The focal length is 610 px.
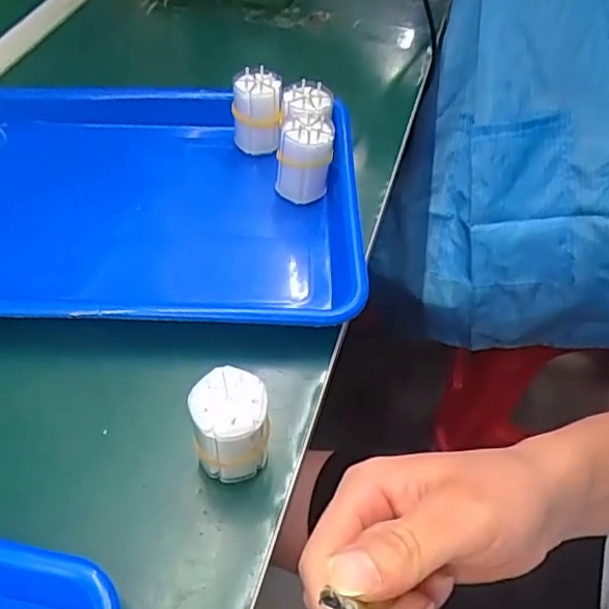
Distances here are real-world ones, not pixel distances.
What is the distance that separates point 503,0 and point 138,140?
0.422m

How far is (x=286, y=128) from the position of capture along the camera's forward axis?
444mm

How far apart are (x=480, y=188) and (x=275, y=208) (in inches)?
12.16

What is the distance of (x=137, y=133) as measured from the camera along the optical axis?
0.523 meters

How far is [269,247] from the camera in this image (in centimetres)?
45.0

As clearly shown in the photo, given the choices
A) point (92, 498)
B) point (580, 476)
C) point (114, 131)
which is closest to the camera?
point (580, 476)

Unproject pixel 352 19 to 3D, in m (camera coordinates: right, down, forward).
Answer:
(0.052, -0.317, 0.680)

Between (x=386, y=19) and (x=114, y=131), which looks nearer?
(x=114, y=131)

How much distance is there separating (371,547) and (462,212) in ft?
1.875

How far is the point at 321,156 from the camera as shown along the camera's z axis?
17.30 inches

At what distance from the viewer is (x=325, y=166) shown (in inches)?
17.62

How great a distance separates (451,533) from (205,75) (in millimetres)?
716

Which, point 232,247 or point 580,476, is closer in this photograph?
point 580,476

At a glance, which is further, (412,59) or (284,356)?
(412,59)

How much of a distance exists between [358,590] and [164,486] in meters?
0.148

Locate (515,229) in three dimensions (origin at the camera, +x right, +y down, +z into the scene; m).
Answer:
(0.236, -0.084, 0.704)

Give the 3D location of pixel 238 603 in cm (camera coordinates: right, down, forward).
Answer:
(-3.3, 14.8, 30.0)

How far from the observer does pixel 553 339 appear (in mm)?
804

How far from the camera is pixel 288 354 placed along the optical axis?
15.79 inches

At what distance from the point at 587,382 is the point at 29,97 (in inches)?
46.20

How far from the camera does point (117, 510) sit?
32.5 centimetres

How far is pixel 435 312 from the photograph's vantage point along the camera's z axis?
2.604 feet

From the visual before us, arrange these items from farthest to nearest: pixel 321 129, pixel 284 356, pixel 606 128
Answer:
pixel 606 128
pixel 321 129
pixel 284 356
